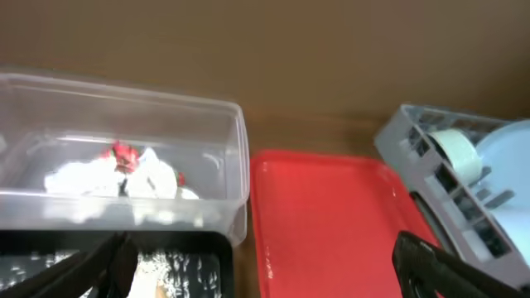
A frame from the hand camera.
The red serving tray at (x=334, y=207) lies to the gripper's right.
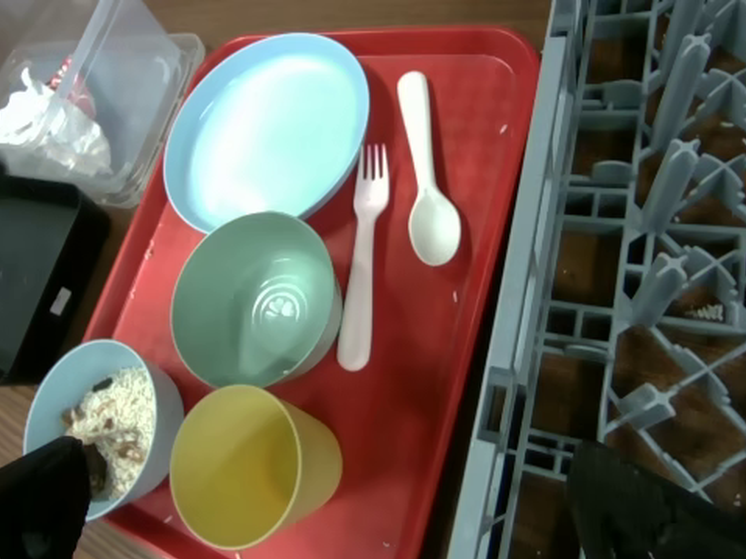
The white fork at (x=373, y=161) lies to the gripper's right.
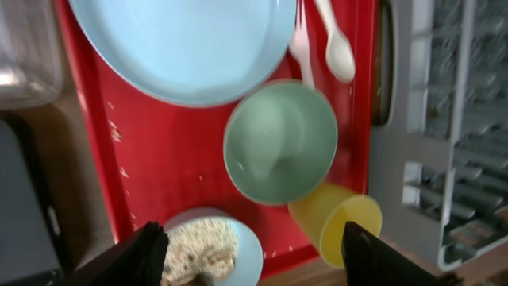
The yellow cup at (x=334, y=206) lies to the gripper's right.
